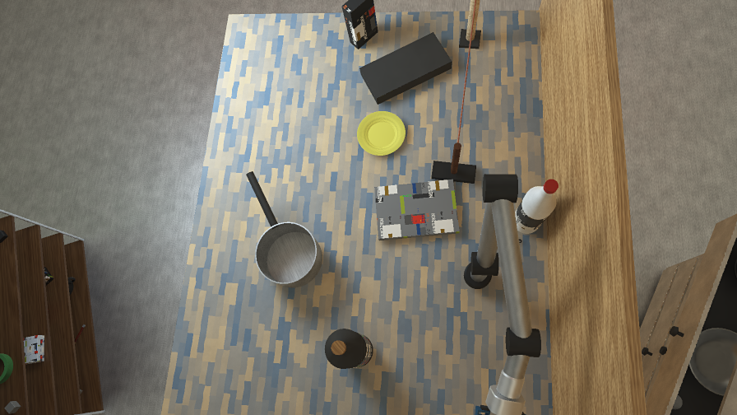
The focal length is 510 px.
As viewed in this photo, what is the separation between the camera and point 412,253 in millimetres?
1432

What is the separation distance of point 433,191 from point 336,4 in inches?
56.45

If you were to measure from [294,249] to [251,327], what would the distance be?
0.811ft

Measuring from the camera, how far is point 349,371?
4.454 feet

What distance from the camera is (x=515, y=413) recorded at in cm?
102.1

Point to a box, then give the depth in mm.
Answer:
[405, 67], 1558 mm

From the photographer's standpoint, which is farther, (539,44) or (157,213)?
(157,213)

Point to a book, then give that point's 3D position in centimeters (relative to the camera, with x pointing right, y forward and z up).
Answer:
(416, 210), at (13.7, 144.5, -0.8)

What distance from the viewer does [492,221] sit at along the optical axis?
40.80 inches

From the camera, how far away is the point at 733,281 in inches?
55.15

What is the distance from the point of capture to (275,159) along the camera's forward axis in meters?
1.561

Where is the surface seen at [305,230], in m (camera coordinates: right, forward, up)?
(-0.177, 1.425, -0.066)

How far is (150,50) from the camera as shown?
2518 mm

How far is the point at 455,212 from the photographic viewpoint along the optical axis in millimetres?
1431

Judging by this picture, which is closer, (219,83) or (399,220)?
(399,220)

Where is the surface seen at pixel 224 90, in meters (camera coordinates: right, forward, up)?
(-0.470, 1.652, 0.382)

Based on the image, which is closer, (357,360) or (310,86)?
(357,360)

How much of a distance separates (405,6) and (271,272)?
1575mm

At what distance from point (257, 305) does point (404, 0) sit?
1694mm

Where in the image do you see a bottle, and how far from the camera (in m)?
(536,207), 1.220 m
